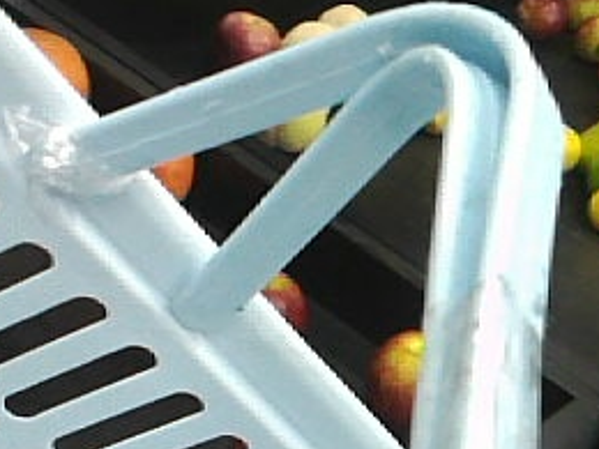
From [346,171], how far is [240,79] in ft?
0.081

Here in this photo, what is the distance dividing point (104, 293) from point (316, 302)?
0.707 meters

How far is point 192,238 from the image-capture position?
0.247m

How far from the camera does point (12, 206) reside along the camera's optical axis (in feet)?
0.792

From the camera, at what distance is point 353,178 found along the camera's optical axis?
203 millimetres

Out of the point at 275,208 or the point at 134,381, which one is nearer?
the point at 275,208

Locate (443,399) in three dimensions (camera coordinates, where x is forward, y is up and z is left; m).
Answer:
(0.124, -0.019, -0.016)

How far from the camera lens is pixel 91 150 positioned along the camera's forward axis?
22.8 cm

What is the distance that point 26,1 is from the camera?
1133 millimetres

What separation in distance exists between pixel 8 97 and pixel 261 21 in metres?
1.065

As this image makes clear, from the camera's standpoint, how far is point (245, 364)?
26.1 cm

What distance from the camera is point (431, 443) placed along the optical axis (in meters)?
0.121

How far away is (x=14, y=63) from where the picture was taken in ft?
0.737

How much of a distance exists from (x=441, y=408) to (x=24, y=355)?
0.596ft

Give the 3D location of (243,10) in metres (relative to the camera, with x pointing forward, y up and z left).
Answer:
(1.376, 0.251, 0.065)

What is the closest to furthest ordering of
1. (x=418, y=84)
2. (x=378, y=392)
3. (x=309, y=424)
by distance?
1. (x=418, y=84)
2. (x=309, y=424)
3. (x=378, y=392)

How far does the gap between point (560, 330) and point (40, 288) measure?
81.5cm

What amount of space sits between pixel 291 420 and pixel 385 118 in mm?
106

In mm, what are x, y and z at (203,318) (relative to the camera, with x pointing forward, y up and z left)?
(252, -21, 21)

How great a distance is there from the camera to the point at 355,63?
18.8 cm

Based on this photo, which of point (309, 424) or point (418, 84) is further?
point (309, 424)

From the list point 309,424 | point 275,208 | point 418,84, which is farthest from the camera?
point 309,424
